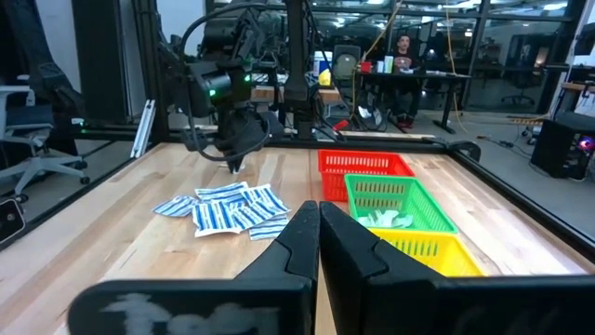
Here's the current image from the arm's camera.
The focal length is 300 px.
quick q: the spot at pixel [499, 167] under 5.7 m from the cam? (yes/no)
yes

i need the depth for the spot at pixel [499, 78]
4.3 m

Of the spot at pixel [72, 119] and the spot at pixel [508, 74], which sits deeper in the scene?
the spot at pixel [508, 74]

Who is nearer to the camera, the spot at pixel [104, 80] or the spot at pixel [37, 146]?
the spot at pixel [104, 80]

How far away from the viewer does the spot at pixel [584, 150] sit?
2.7 m

